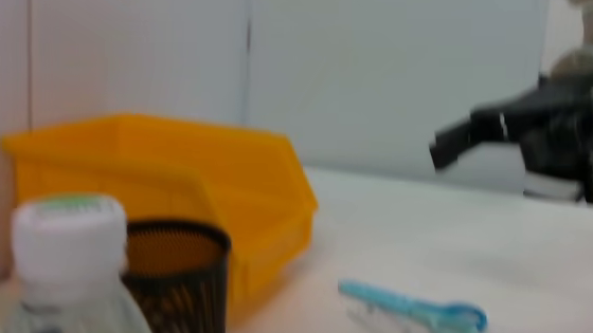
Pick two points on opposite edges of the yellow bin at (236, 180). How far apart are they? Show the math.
Actual span ≈ 23.4 cm
Opposite edges: (62, 124), (303, 250)
Span in pixels = √((303 - 62)² + (250 - 124)²) = 272 px
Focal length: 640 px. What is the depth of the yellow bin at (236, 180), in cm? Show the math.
Distance = focal length × actual span / span in pixels = 640 × 23.4 / 272 = 55.1 cm
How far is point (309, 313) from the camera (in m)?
0.50
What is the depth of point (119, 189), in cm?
47.7
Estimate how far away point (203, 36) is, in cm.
79.1
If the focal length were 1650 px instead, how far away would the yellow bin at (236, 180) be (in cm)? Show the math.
Distance = focal length × actual span / span in pixels = 1650 × 23.4 / 272 = 141.9 cm
